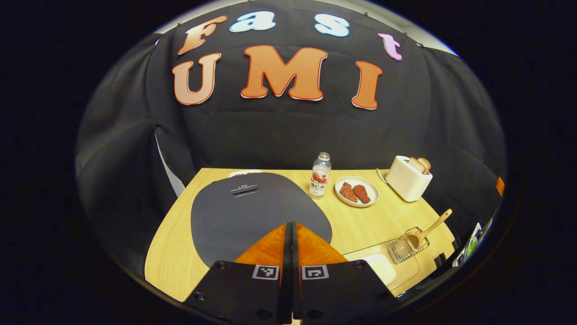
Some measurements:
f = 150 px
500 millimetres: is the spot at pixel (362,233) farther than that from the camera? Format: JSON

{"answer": false}

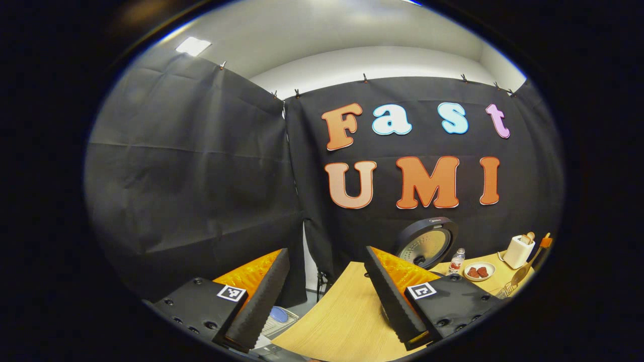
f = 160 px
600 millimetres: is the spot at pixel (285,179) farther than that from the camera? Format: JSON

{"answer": true}

